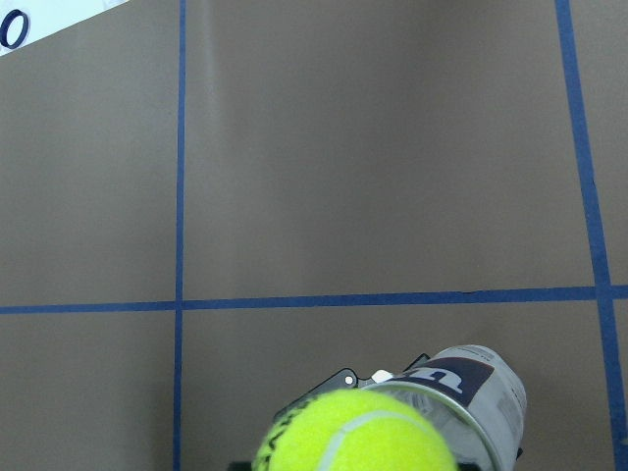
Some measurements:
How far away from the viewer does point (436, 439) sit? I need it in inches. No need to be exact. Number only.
5

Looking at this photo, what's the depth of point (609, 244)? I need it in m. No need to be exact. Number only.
0.33

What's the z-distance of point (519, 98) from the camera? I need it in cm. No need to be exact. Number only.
37

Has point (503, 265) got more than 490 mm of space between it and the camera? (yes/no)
No

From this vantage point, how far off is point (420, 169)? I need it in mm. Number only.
401

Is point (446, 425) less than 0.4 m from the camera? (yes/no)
Yes

